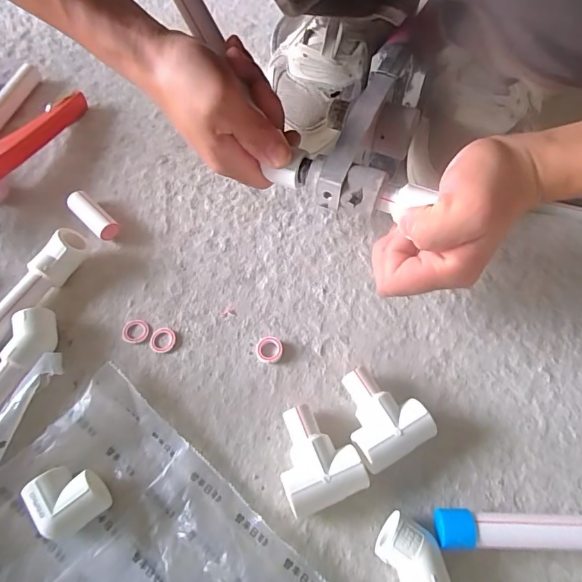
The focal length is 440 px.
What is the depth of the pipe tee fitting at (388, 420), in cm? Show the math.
Edges: (355, 368), (407, 454)
Physical span ≈ 7.2 cm
Apparent span = √((407 - 355)² + (454 - 368)²) = 100 px
Depth = focal length × physical span / apparent span = 440 × 7.2 / 100 = 31.7 cm
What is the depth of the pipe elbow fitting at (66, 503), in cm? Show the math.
Edges: (32, 519), (104, 483)
Physical span ≈ 5.4 cm
Apparent span = √((104 - 32)² + (519 - 483)²) = 80 px
Depth = focal length × physical span / apparent span = 440 × 5.4 / 80 = 29.7 cm
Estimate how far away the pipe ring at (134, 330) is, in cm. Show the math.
Edges: (121, 332), (150, 332)
Physical span ≈ 2.3 cm
Apparent span = 150 - 121 = 29 px
Depth = focal length × physical span / apparent span = 440 × 2.3 / 29 = 34.9 cm
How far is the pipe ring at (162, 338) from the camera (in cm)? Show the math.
Edges: (149, 341), (176, 341)
Physical span ≈ 2.2 cm
Apparent span = 176 - 149 = 27 px
Depth = focal length × physical span / apparent span = 440 × 2.2 / 27 = 35.9 cm
